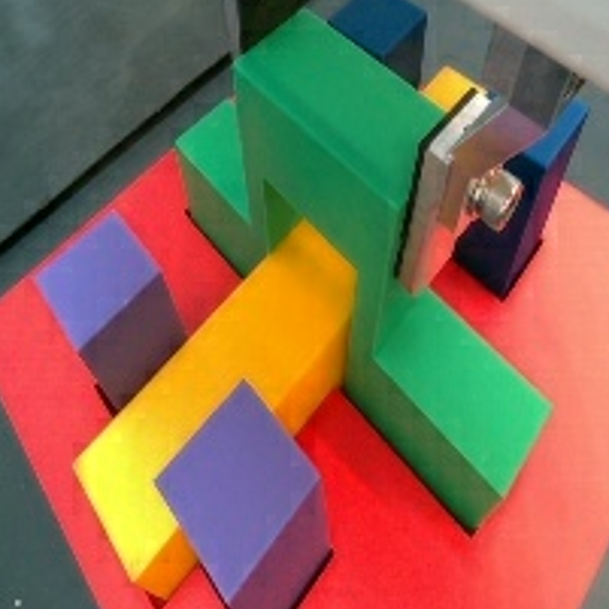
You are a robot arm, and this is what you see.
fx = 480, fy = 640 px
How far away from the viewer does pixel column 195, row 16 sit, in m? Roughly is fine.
about 0.35 m
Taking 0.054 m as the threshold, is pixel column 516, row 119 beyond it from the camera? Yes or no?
yes
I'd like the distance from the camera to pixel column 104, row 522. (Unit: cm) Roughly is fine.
about 14 cm
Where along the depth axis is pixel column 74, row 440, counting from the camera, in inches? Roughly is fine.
about 7 in
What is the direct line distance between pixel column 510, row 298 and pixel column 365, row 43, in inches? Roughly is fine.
about 4 in
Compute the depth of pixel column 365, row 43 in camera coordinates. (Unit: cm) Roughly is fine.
about 19 cm
